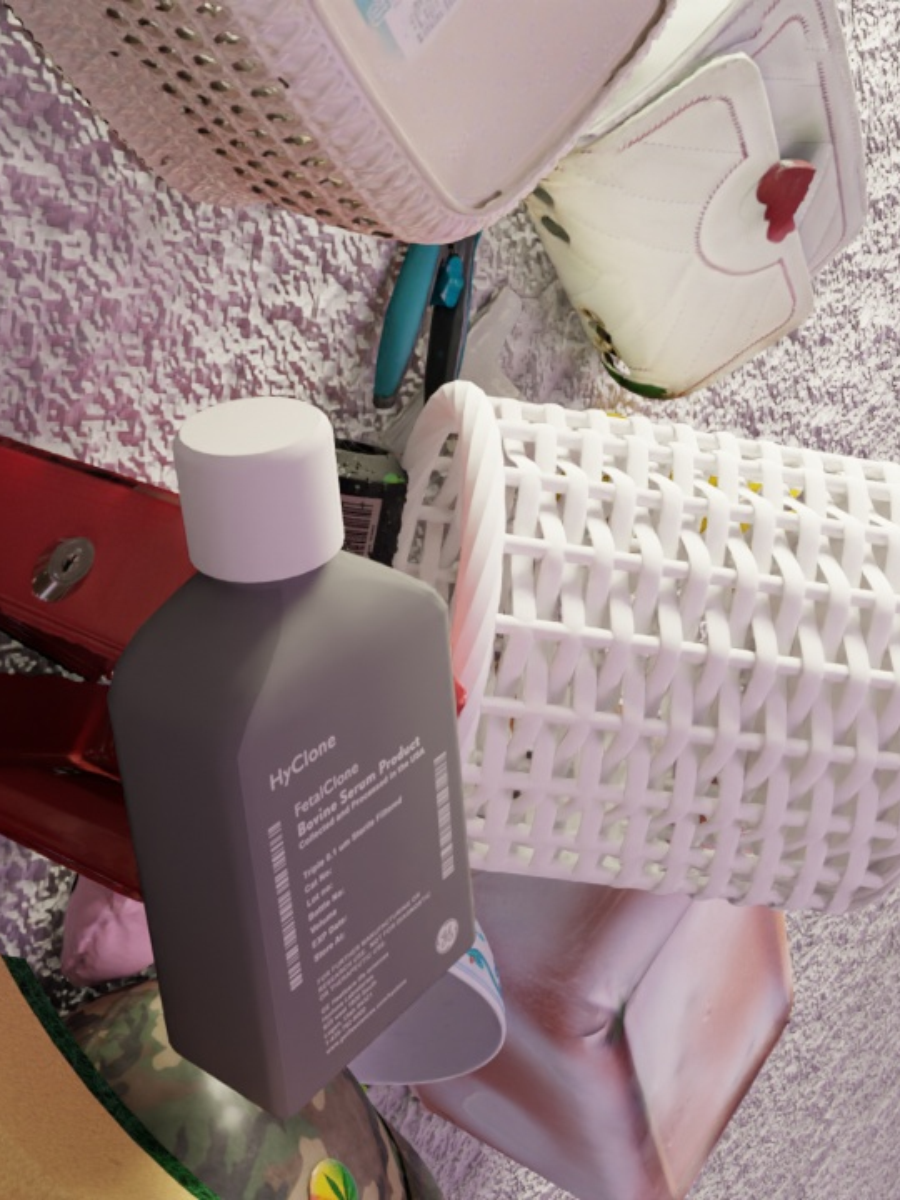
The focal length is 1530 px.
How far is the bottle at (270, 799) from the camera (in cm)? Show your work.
Edge pixels: (229, 400), (302, 1108)
Real span ≈ 17.8 cm
Span in pixels = √((302 − 229)² + (1108 − 400)²) = 712 px
Depth = focal length × real span / span in pixels = 1530 × 17.8 / 712 = 38.2 cm
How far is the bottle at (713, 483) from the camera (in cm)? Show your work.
Edge pixels: (602, 413), (804, 501)
Real span ≈ 10.8 cm
Span in pixels = √((804 − 602)² + (501 − 413)²) = 220 px
Depth = focal length × real span / span in pixels = 1530 × 10.8 / 220 = 75.1 cm
